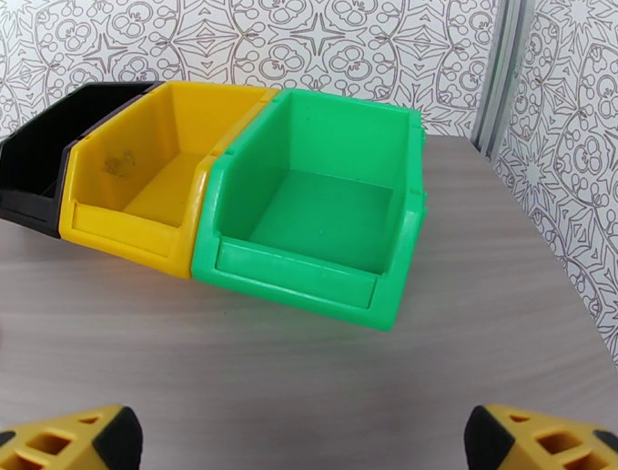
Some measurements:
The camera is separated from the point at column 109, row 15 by 327 millimetres.
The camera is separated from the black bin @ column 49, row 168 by 303 millimetres.
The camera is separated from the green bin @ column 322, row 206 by 318 millimetres.
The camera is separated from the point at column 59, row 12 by 305 millimetres.
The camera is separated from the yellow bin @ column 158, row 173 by 342 millimetres.
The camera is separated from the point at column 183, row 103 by 339 millimetres.
